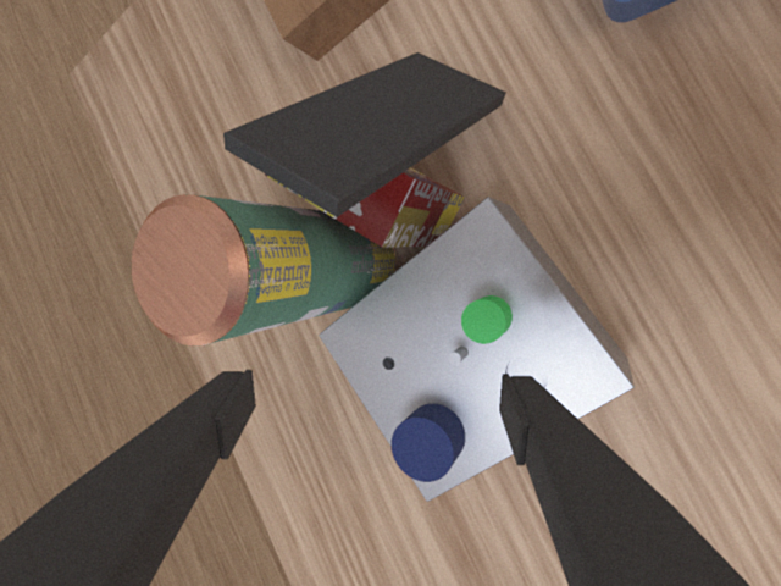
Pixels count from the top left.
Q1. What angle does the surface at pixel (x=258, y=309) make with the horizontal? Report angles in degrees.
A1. 90 degrees

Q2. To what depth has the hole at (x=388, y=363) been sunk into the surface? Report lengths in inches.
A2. 0.4 in

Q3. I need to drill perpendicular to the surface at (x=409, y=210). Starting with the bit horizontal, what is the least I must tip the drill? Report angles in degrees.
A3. 0 degrees

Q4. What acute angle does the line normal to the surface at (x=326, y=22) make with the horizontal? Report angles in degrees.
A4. 0 degrees

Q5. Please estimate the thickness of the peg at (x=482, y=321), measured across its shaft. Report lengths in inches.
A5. 0.7 in

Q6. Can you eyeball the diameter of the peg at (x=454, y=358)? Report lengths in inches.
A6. 0.2 in

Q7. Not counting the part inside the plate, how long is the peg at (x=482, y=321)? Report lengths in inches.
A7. 0.6 in

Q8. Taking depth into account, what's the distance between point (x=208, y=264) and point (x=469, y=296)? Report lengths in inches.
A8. 4.2 in

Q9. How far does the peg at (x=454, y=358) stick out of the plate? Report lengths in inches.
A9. 0.5 in

